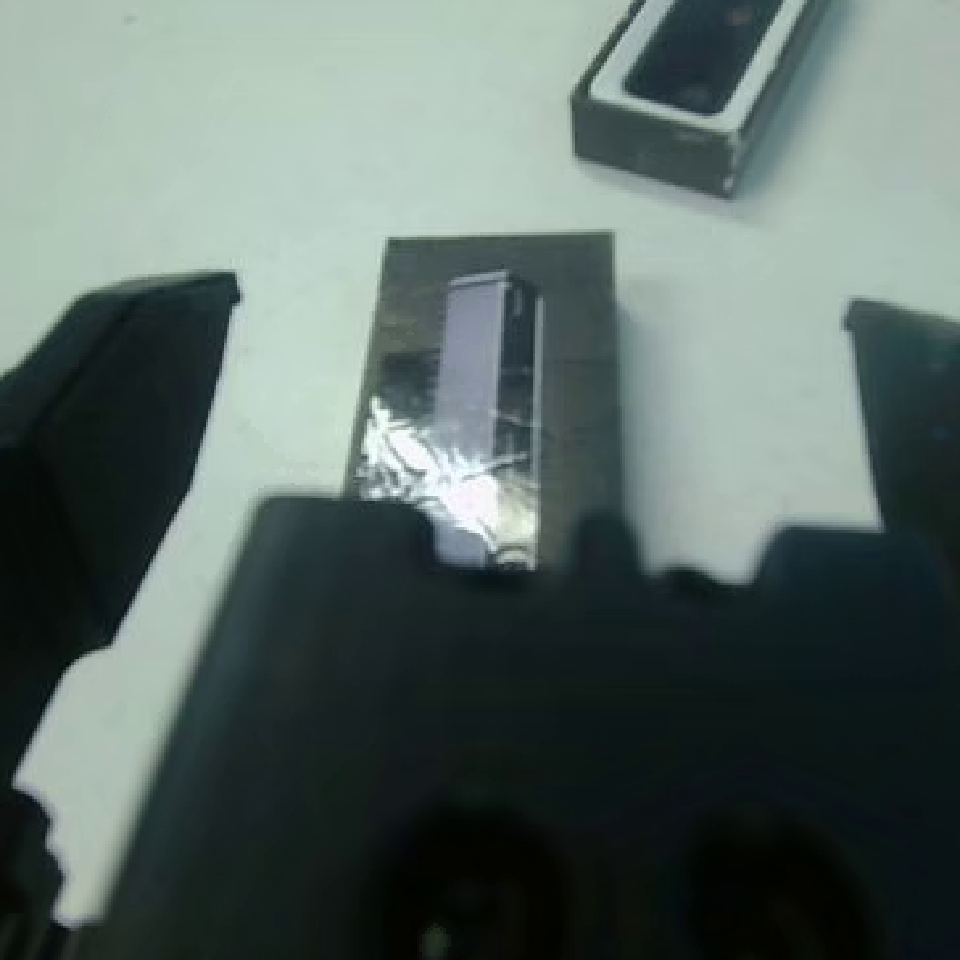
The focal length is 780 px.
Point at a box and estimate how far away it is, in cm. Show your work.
Location: (489, 415)
Endpoints: (360, 406), (618, 399)
Size in pixels = √((618 - 360)² + (406 - 399)²) = 258 px
True size ≈ 5.2 cm
Depth = focal length × true size / size in pixels = 780 × 5.2 / 258 = 15.7 cm
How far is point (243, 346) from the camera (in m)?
0.201
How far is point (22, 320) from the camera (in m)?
0.213
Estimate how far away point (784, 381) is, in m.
0.181
